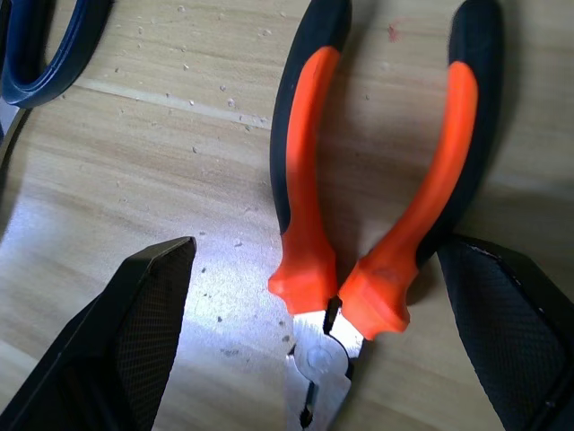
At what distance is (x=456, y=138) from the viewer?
8.8 cm

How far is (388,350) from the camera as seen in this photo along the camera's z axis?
11.3cm

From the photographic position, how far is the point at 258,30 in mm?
115

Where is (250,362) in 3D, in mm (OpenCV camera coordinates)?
(-12, 56, 133)

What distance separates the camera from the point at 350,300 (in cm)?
10.0

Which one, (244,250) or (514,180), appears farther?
(244,250)

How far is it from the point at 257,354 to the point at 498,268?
0.090 m

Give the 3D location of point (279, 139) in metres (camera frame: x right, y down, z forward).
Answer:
(-0.001, -0.021, 0.102)

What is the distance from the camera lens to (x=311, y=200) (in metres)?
0.103

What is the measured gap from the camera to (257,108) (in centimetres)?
11.9

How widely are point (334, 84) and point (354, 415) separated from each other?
0.360ft

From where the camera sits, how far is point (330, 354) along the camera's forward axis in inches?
4.24

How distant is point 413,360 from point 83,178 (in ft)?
0.480

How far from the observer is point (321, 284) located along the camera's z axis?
0.103 metres

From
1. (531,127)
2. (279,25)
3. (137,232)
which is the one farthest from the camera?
(137,232)

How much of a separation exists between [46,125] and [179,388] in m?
0.128

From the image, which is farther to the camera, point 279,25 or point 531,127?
point 279,25

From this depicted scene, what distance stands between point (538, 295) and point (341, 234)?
0.056 m

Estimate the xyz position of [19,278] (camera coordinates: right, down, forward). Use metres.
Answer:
(-0.131, 0.032, 0.174)

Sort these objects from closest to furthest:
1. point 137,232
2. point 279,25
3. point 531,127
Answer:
point 531,127 → point 279,25 → point 137,232

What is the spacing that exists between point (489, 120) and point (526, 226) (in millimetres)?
31

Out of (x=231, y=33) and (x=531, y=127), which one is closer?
(x=531, y=127)

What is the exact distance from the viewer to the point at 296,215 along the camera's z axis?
0.102 meters
